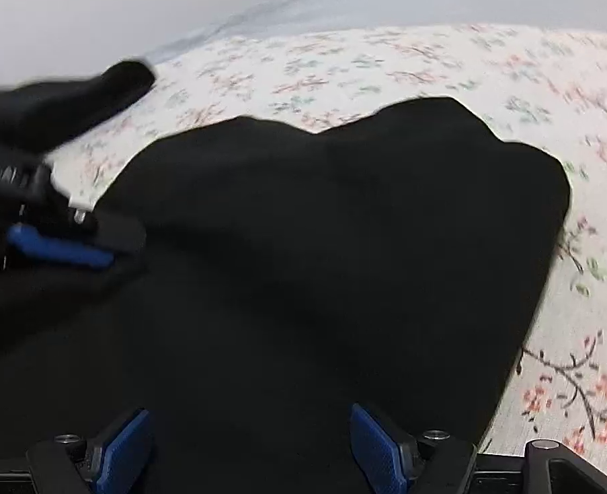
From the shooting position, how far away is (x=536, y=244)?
20.7 centimetres

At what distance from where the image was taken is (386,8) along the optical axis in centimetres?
78.8

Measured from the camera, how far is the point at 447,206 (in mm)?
218

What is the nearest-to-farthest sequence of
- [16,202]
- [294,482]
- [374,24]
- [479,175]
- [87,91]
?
[294,482] < [16,202] < [479,175] < [87,91] < [374,24]

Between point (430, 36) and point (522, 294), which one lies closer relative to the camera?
point (522, 294)

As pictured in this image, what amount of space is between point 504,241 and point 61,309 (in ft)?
0.629

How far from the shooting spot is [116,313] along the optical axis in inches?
7.66

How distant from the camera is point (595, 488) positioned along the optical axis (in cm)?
7.0

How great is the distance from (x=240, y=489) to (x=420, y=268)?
0.369 feet

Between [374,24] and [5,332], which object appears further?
[374,24]

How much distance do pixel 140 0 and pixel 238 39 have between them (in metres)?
0.971

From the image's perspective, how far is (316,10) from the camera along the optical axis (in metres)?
0.871

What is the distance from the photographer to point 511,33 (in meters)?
0.553

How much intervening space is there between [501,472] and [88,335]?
0.523ft

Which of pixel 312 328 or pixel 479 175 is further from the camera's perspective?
pixel 479 175

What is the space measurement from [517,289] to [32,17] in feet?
4.891

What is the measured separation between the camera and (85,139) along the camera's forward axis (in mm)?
530

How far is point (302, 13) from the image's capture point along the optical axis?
877 mm

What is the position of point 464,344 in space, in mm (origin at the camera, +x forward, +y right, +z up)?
(177, 60, -35)

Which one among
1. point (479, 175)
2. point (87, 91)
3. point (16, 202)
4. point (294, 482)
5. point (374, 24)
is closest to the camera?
point (294, 482)

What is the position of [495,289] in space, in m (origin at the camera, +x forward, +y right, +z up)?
(0.192, 0.077, -0.016)

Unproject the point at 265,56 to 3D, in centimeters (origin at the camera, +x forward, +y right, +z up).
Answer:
(63.5, -4.7, 25.4)

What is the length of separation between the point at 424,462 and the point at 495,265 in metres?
0.126
